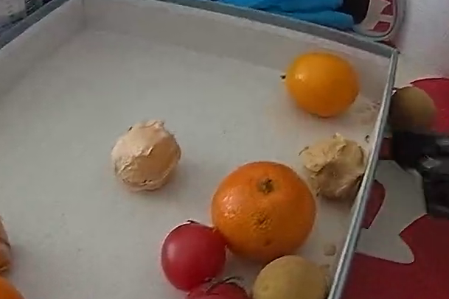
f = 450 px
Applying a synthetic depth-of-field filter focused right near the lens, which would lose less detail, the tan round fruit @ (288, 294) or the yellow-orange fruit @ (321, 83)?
the tan round fruit

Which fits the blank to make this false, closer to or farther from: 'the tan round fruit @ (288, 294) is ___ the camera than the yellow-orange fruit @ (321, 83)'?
farther from

